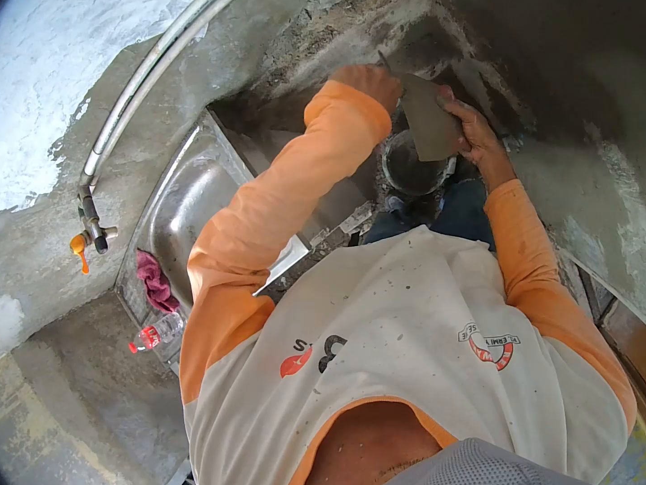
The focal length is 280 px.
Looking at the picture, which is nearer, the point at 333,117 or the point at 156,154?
the point at 333,117

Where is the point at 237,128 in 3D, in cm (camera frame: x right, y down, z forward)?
(-25.2, -32.2, 72.2)

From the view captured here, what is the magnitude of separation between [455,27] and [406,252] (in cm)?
79.1

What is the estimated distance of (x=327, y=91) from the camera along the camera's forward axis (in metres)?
0.264

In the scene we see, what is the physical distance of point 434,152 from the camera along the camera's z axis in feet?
1.328

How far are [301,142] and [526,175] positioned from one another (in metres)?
1.138

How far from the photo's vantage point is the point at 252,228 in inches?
11.58

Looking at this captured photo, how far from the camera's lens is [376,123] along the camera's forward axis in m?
0.256

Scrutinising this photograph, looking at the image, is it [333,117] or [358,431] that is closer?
[358,431]

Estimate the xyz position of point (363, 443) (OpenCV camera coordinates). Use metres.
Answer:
(0.024, 0.143, 0.159)

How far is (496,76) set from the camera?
2.082ft

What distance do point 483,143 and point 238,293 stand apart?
43.6cm

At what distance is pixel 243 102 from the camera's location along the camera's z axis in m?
0.694

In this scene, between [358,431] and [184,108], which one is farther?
[184,108]

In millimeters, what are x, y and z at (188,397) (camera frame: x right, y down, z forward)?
(-137, 149, 218)

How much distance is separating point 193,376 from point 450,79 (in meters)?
1.323

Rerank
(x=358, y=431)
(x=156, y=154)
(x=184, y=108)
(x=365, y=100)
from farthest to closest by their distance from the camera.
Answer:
1. (x=156, y=154)
2. (x=184, y=108)
3. (x=365, y=100)
4. (x=358, y=431)

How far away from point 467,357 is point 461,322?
41 millimetres

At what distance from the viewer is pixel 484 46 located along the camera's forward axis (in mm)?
546

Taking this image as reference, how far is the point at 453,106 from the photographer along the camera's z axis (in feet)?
1.326

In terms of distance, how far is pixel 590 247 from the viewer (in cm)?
58.7

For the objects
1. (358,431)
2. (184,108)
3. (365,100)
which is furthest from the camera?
(184,108)

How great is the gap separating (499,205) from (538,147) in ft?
1.792
